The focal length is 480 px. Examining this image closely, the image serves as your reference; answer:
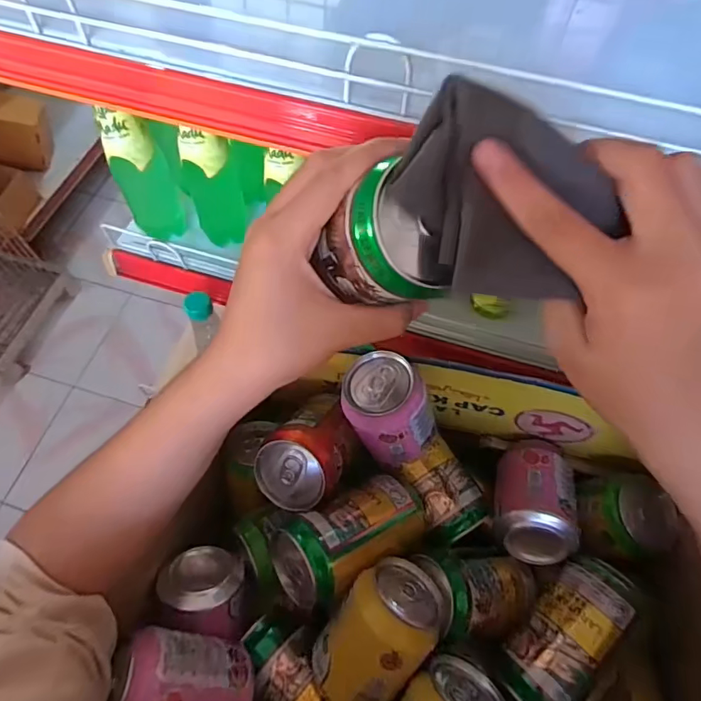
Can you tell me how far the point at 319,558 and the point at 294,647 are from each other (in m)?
0.082

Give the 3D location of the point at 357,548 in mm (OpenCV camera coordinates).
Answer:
(5, 144, 347)

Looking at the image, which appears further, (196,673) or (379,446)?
(379,446)

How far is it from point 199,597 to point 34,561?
0.123 meters

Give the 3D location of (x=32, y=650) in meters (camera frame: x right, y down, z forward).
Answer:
(-0.160, 0.151, 0.240)

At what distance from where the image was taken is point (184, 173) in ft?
1.785

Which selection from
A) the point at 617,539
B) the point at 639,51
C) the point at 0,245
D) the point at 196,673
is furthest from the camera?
the point at 0,245

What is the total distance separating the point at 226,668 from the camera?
0.307 m

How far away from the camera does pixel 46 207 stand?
49.84 inches

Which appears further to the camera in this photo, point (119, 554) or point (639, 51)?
point (639, 51)

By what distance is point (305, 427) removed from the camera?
0.370 metres

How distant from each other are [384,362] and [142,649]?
9.27 inches

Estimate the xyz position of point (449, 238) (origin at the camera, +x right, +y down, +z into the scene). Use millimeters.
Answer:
(42, -47, 200)

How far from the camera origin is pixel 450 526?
39.6 cm

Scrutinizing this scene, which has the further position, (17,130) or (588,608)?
(17,130)

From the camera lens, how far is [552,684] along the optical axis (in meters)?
0.325

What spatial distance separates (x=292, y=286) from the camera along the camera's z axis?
0.742ft

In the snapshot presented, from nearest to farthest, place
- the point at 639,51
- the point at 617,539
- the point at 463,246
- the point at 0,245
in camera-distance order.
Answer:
the point at 463,246 → the point at 617,539 → the point at 639,51 → the point at 0,245

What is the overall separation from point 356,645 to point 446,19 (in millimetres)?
594

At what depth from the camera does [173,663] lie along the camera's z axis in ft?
0.936

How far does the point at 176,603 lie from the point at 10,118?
1.354 meters

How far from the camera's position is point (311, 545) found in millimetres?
332

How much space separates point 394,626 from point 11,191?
4.389ft
